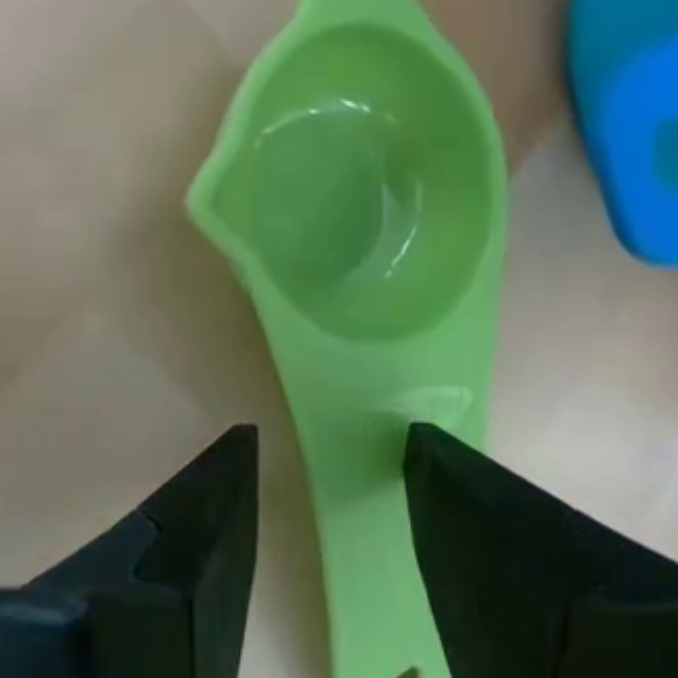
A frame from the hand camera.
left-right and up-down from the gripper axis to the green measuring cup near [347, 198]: right by 0.5 centimeters; up by 3.6 centimeters
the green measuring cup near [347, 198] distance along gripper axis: 3.0 centimeters
